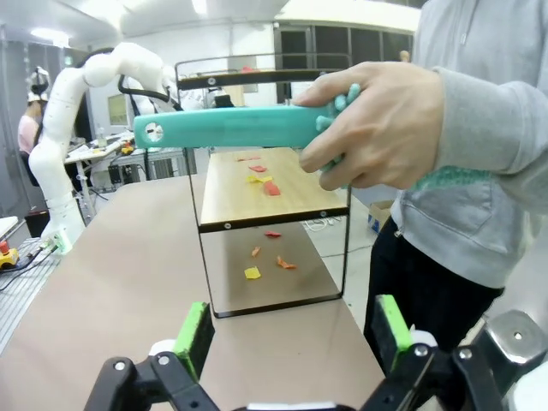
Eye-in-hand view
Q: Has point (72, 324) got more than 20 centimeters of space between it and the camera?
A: yes
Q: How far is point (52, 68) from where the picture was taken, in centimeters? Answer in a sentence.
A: Point (52, 68) is at a depth of 318.7 centimeters.
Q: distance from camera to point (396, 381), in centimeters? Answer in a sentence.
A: The depth of point (396, 381) is 7.6 centimeters.
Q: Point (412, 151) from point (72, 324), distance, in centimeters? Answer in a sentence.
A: The distance of point (412, 151) from point (72, 324) is about 56.1 centimeters.
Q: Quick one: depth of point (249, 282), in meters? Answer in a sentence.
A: The camera is separated from point (249, 282) by 0.525 meters.
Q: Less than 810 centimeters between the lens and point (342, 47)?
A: yes
